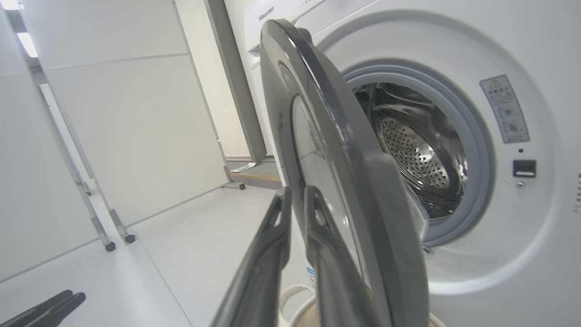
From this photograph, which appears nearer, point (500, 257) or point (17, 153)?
point (500, 257)

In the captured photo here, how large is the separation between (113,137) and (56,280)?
91.4 centimetres

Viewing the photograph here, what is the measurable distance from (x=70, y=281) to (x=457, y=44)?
1.940 meters

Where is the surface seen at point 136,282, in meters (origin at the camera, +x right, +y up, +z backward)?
(-0.748, -0.575, -1.222)

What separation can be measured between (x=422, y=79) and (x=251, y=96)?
2110mm

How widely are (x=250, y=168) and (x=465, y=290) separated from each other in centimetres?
225.2

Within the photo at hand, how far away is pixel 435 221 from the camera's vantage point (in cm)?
41.1

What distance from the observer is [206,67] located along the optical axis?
225.8cm

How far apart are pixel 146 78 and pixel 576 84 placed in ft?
7.079

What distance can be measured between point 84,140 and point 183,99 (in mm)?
715

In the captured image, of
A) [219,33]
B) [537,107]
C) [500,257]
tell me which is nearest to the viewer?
[537,107]

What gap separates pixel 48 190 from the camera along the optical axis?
1.572 meters

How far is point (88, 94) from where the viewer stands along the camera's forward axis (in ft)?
5.315

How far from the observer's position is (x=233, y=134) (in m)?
2.496

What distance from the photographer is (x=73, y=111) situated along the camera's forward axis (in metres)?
1.582

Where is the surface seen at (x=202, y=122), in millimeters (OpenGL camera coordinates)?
(-753, 355, -2136)

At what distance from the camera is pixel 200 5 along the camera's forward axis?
6.570 ft

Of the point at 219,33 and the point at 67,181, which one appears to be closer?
the point at 67,181

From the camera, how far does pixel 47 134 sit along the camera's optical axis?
152.9 cm

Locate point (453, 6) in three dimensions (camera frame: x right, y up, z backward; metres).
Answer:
(0.189, 0.182, -0.270)

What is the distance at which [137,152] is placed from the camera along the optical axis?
1855mm

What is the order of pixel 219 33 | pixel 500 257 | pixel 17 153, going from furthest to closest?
1. pixel 219 33
2. pixel 17 153
3. pixel 500 257
